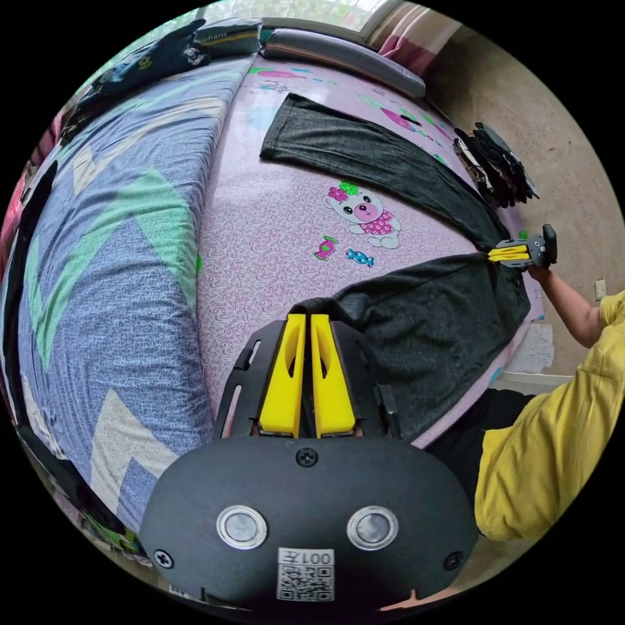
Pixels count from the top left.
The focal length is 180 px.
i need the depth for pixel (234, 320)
about 17.6 centimetres
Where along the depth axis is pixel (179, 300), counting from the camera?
about 12.4 centimetres
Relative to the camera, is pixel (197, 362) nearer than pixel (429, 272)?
yes
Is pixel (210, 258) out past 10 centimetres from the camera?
yes
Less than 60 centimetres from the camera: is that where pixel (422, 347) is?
yes
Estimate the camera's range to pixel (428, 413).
about 23.1 centimetres
